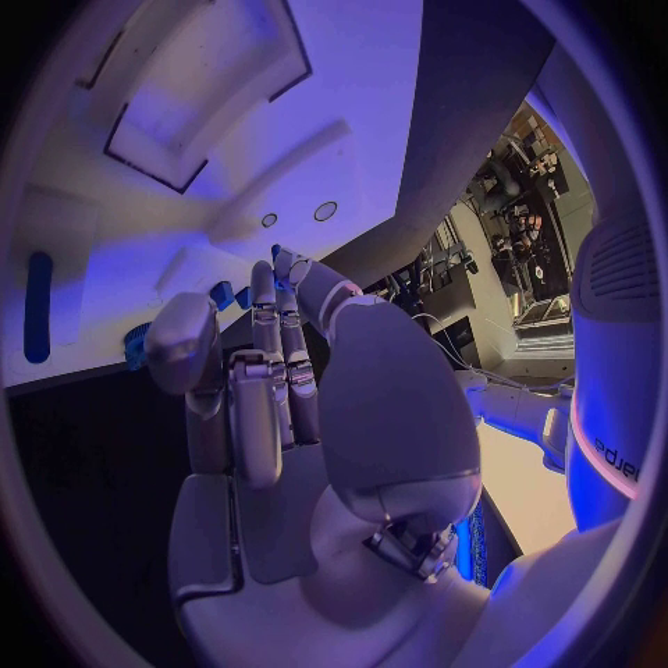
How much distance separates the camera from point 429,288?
roughly 1406 millimeters
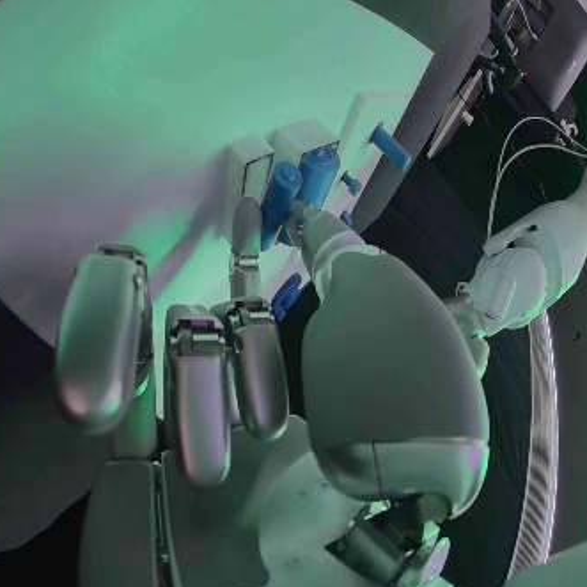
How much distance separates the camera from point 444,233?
roughly 1722 millimeters
